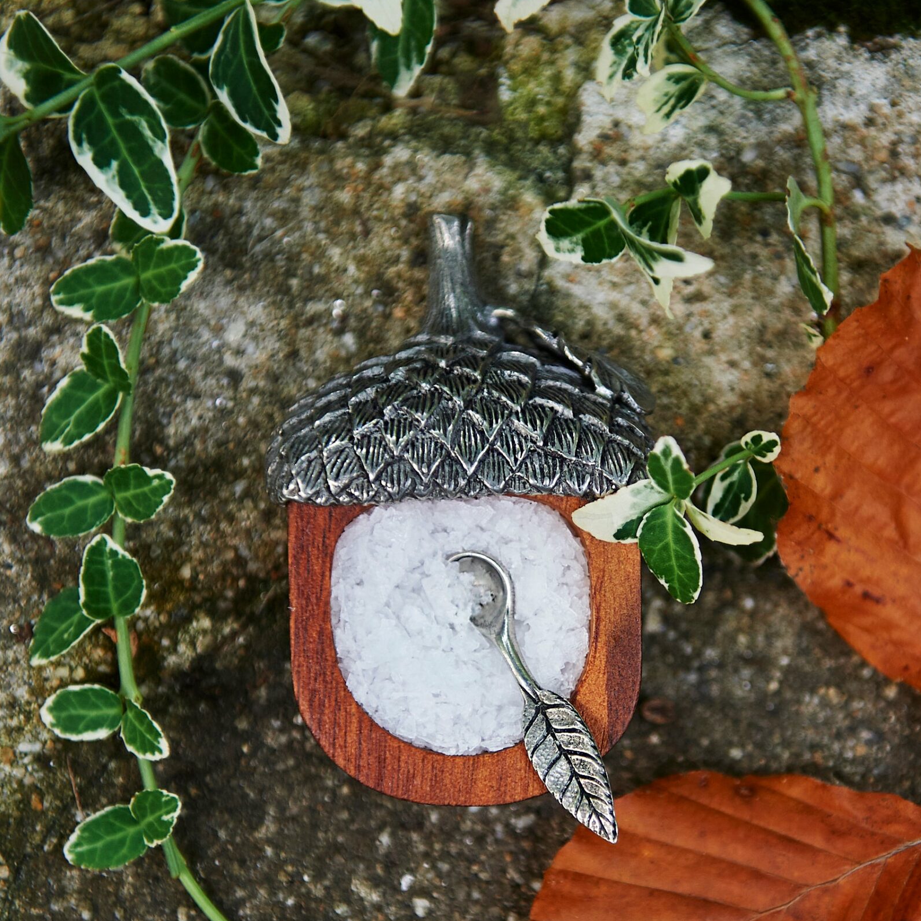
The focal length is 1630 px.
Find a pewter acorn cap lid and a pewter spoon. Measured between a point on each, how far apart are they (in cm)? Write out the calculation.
Pewter acorn cap lid: pixel (462, 410), depth ≈ 28.3 cm
Pewter spoon: pixel (545, 714), depth ≈ 30.1 cm
Difference across the image ≈ 5.7 cm
Depth difference = 30.1 − 28.3 = 1.8 cm
Total distance = √(difference across the image² + depth difference²) = √(5.7² + 1.8²) = 6.0 cm
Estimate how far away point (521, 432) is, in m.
0.283
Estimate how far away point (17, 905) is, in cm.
35.1
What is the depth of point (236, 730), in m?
0.343
